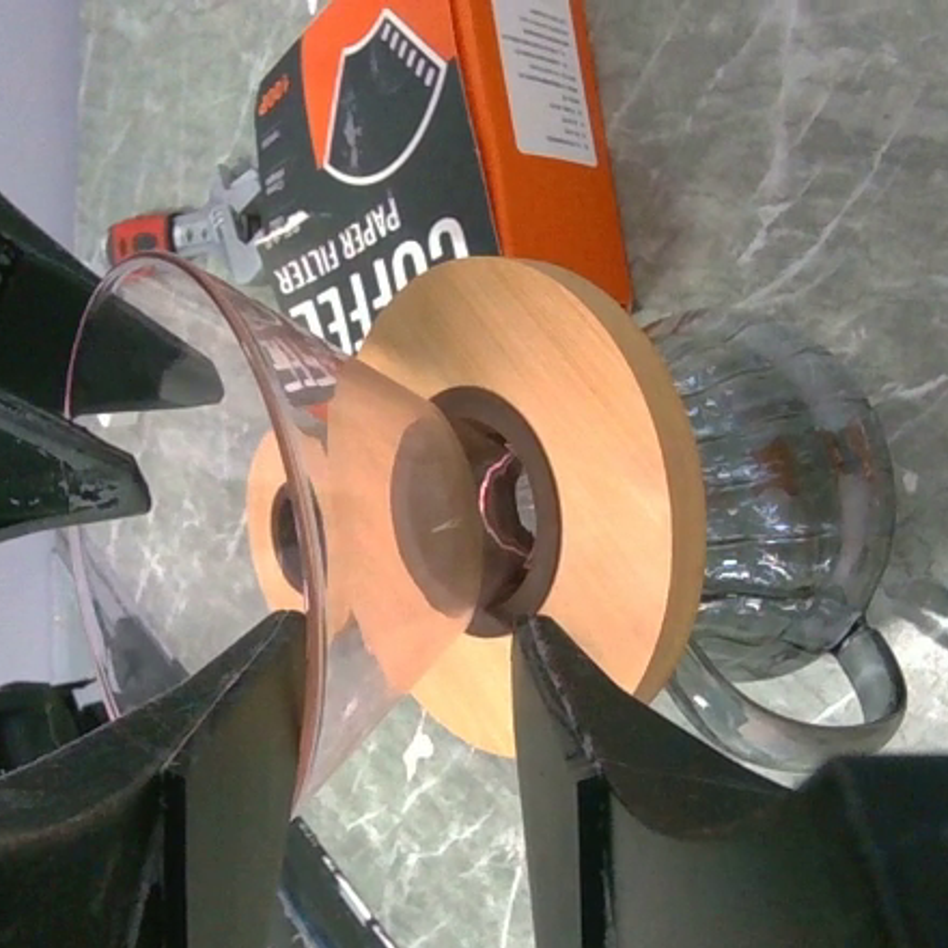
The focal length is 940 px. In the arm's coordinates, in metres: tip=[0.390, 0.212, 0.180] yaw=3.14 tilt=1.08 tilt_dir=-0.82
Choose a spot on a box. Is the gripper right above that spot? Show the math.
Box: pixel (427, 113)
Going straight down, the gripper lands at: (657, 575)
Error right in the picture ≈ -0.132 m
Error up in the picture ≈ 0.119 m
Picture right, in the arm's axes = (cos(yaw), sin(yaw)) = (cos(3.14), sin(3.14)) = (-1.000, 0.002)
Picture up, in the arm's axes = (-sin(yaw), cos(yaw)) = (-0.002, -1.000)
Move = error right * picture right + error up * picture up = -0.132 * (-1.000, 0.002) + 0.119 * (-0.002, -1.000) = (0.132, -0.119) m
Target = tip + move = (0.390, 0.212) + (0.132, -0.119) = (0.522, 0.093) m
Length of the move = sqrt(0.132^2 + (-0.119)^2) = 0.178 m
Lined up (within 0.02 m)? 0.178 >= 0.02, so no
